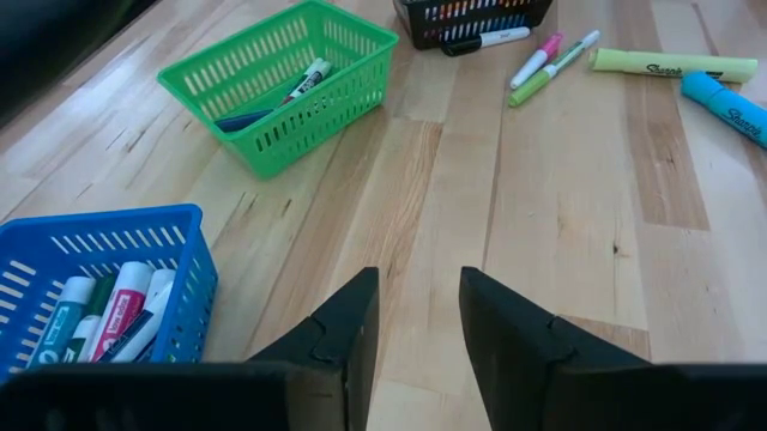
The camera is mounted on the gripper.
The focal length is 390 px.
With the blue marker at (731, 107) as reference, choose right or left: where is the pink-capped marker at (544, 54) in the image?
A: right
B: left
=> B
Which way does the yellow highlighter at (725, 70) need to move, left or right, to be horizontally centred in the photo?
A: left
B: right
=> A
